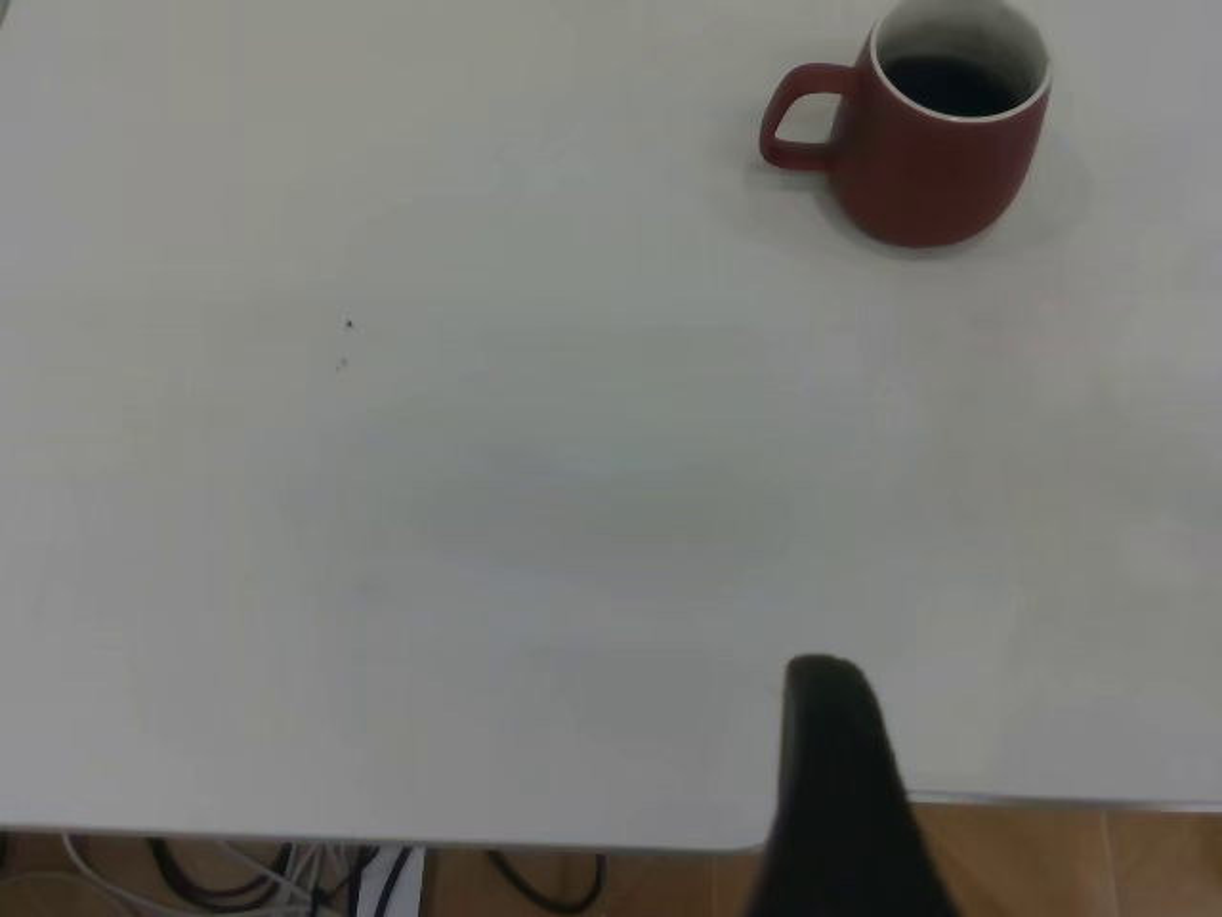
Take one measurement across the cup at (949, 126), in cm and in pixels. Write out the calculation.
Real span ≈ 9.2 cm
Endpoints: (857, 60), (1023, 180)
Span in pixels = √((1023 − 857)² + (180 − 60)²) = 205 px
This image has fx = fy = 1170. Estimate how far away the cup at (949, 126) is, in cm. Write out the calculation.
Distance = focal length × real span ÷ span in pixels = 1170 × 9.2 ÷ 205 = 52.5 cm
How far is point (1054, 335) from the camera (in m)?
0.54
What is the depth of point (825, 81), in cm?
54.2
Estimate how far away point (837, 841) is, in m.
0.09
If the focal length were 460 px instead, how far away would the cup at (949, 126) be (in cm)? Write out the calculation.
Distance = focal length × real span ÷ span in pixels = 460 × 9.2 ÷ 205 = 20.6 cm
